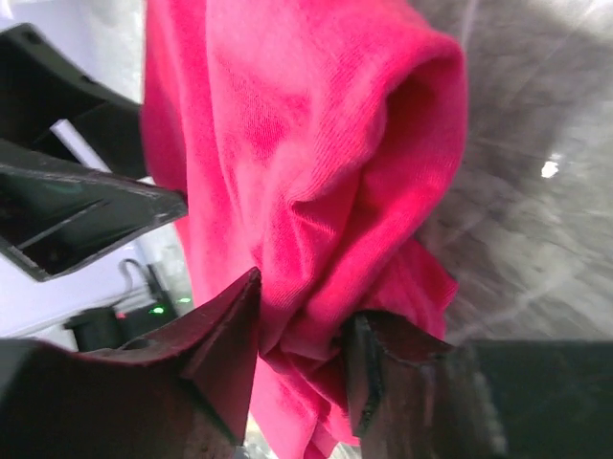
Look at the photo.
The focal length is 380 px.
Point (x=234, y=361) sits 9.9 cm from the camera.
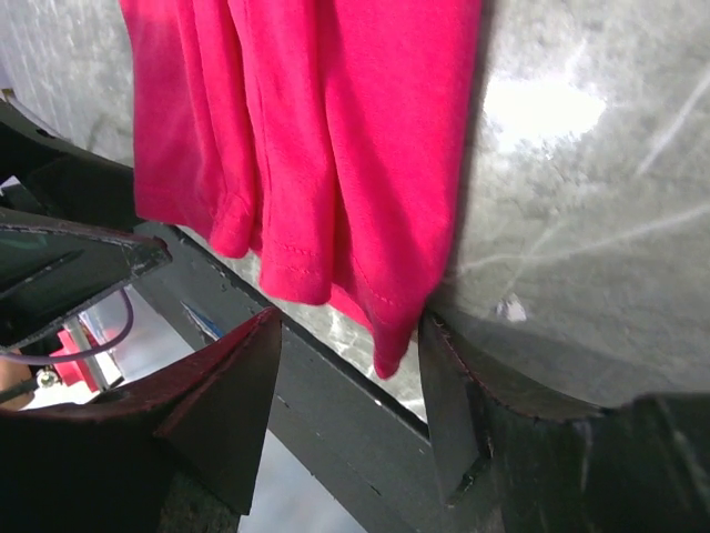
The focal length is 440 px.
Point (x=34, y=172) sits 23.5 cm from the camera.
